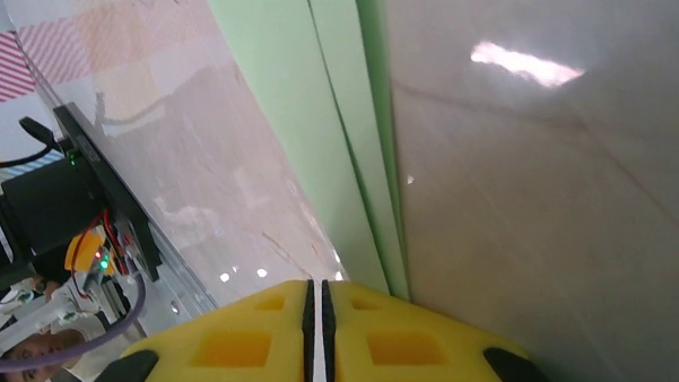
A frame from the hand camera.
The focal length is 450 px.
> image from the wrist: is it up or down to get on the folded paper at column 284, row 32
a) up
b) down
a)
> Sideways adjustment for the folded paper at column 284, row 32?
Left by 0.6 centimetres.
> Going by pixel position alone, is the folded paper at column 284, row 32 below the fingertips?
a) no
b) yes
a)
